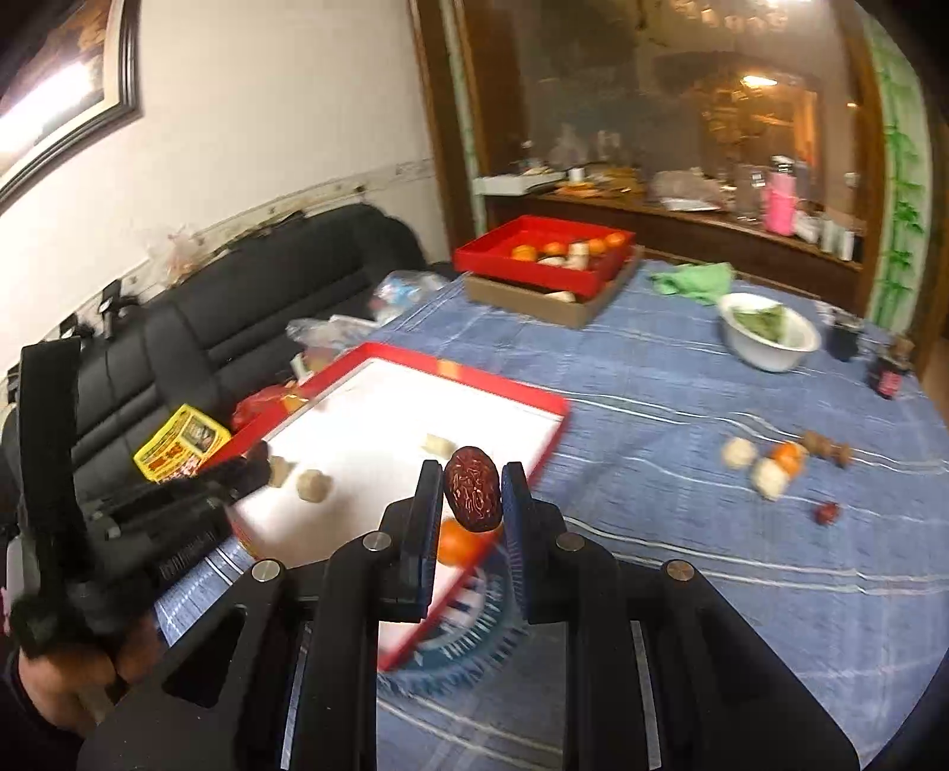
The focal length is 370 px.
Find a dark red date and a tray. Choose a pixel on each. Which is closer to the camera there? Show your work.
Dark red date: at (473, 483), depth ≈ 11.6 cm
Tray: at (489, 258), depth ≈ 52.7 cm
Compare the depths: 11.6 < 52.7
Closer: dark red date
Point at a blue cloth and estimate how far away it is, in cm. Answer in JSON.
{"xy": [697, 397], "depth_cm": 32.7}
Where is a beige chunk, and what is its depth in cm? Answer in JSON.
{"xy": [314, 486], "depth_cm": 27.2}
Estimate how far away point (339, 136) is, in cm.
117.7
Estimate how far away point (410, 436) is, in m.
0.335
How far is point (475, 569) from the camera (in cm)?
22.3
